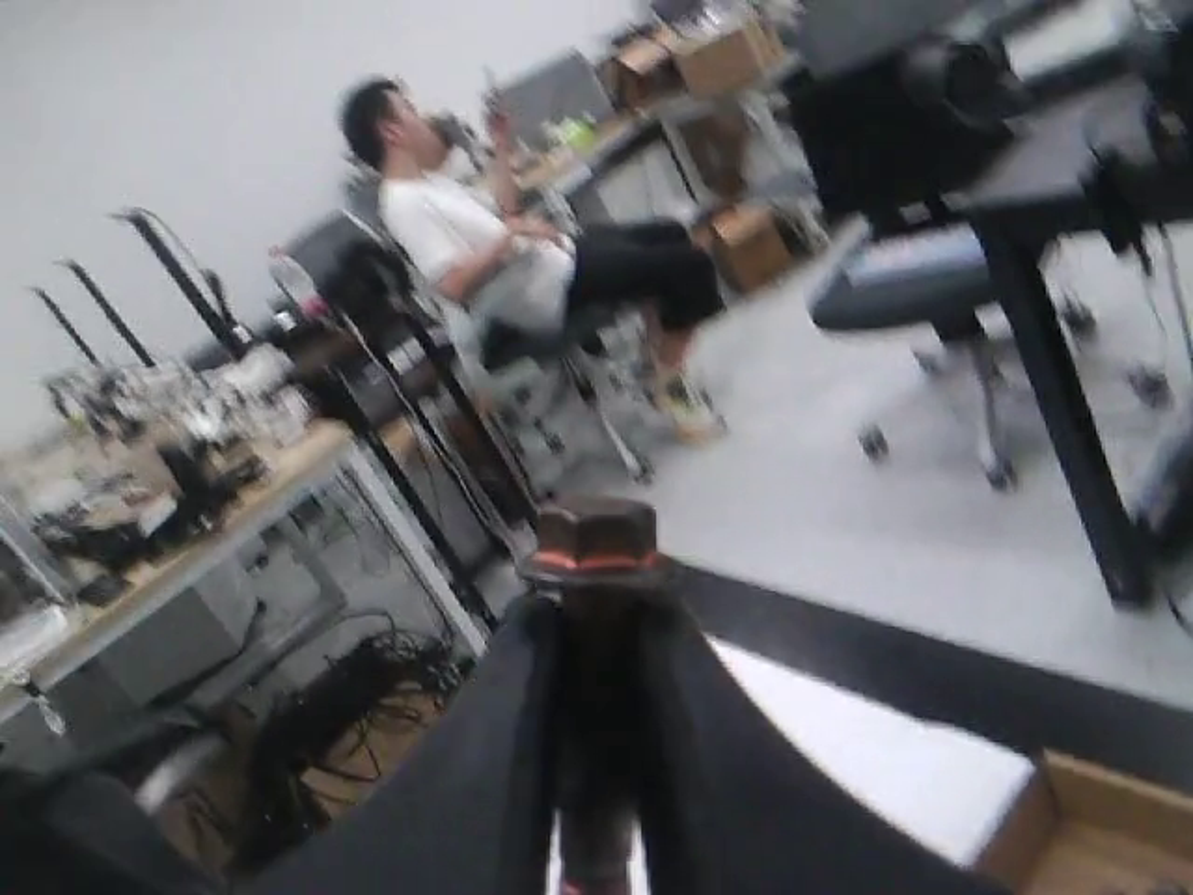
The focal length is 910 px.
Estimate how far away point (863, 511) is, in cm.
219.4
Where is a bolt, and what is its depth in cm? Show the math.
Pixel: (593, 562)
Opposite edges: (537, 537), (655, 537)
Apparent span = 655 - 537 = 118 px
Real span ~ 1.5 cm
Distance = focal length * real span / apparent span = 910 * 1.5 / 118 = 11.6 cm
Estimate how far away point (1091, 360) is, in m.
2.351
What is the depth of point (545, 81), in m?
3.755
